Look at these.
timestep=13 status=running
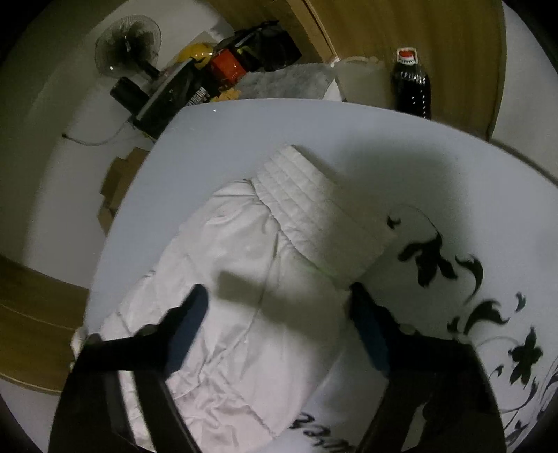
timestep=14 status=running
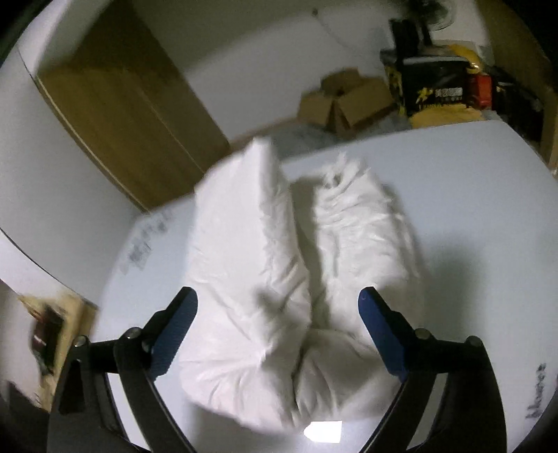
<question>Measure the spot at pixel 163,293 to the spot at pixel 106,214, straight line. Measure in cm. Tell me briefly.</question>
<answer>The distance is about 48.7 cm.</answer>
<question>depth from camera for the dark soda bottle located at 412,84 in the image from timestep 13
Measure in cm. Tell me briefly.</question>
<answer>The depth is 67.4 cm.</answer>
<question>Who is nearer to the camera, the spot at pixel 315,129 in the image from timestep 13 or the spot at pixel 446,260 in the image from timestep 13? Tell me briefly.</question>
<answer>The closer one is the spot at pixel 446,260 in the image from timestep 13.</answer>
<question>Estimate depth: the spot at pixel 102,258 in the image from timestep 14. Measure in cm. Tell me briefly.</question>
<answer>About 61.8 cm.</answer>
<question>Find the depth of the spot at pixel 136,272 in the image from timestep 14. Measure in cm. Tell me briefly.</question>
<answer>Its depth is about 64.8 cm.</answer>
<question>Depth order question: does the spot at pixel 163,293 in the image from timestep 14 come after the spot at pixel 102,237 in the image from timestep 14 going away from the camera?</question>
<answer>No</answer>
